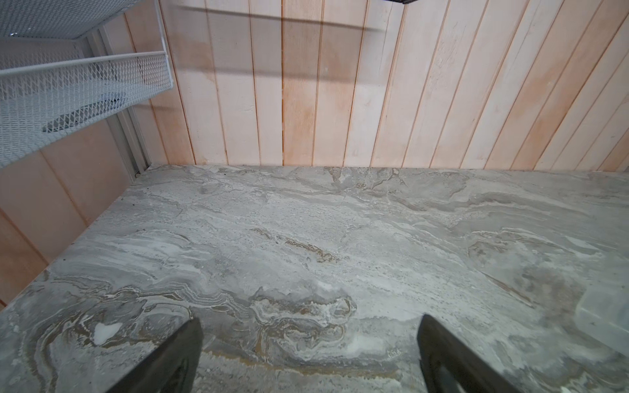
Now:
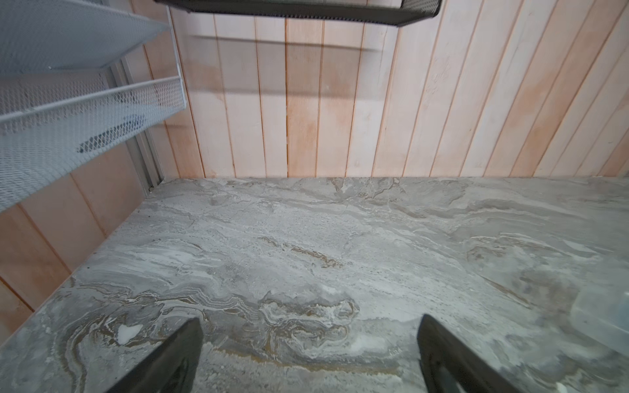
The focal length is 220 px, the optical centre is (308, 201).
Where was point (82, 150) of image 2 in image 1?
[48, 130]
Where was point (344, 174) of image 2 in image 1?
[342, 163]
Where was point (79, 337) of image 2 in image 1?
[51, 337]
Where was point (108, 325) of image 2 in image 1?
[84, 323]
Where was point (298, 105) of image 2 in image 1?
[294, 88]
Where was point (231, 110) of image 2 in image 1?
[223, 92]
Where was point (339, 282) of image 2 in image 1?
[336, 277]
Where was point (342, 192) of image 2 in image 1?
[340, 183]
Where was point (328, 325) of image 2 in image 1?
[323, 324]
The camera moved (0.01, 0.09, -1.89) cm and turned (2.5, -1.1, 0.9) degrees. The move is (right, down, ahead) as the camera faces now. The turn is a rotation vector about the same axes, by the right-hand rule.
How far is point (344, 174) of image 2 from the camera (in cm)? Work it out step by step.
In image 1: (342, 163)
Lens distortion: small
Corrected for the turn = (342, 163) rotated by (-2.5, 1.1, -0.9) degrees = (346, 172)
Shift in x = 346 - 344 = 2 px, too small to triangulate
Depth ≈ 50.4 cm
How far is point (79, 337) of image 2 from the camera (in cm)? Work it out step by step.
In image 1: (51, 337)
Lens distortion: small, but non-square pixels can throw off triangulation
Depth ≈ 20.6 cm
